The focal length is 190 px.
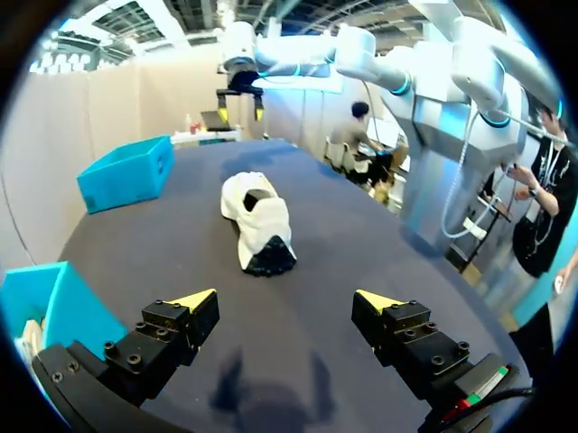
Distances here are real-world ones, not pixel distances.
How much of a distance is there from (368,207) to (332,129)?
2.14 meters

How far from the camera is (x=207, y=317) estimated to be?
0.281 feet

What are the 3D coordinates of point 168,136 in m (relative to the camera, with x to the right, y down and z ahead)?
(-0.495, -0.354, 0.629)

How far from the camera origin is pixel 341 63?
0.41m

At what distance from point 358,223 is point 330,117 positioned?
2199 millimetres

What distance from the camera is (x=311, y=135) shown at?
2291mm

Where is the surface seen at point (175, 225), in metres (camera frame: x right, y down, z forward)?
(-0.252, 0.011, 0.380)

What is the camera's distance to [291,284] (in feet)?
0.94

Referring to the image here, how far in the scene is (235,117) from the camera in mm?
2063

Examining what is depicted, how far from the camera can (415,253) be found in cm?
35.5

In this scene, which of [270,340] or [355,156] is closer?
[270,340]

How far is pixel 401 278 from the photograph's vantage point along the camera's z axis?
299 mm

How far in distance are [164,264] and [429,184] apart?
0.87m

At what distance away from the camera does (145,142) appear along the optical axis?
631 millimetres

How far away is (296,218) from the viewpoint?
0.43 metres

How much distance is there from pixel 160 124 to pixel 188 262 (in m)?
2.59

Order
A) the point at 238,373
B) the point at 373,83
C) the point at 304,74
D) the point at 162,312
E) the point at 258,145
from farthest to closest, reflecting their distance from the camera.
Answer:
the point at 258,145
the point at 304,74
the point at 373,83
the point at 238,373
the point at 162,312

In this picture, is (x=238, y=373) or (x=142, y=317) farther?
(x=142, y=317)

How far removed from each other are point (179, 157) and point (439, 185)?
117.1cm

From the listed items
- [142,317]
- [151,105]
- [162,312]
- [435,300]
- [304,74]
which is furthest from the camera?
[151,105]

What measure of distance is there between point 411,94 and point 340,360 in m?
0.80

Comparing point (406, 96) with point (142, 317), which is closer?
point (142, 317)

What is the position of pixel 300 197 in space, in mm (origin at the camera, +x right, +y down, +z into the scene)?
(37, -66, 523)
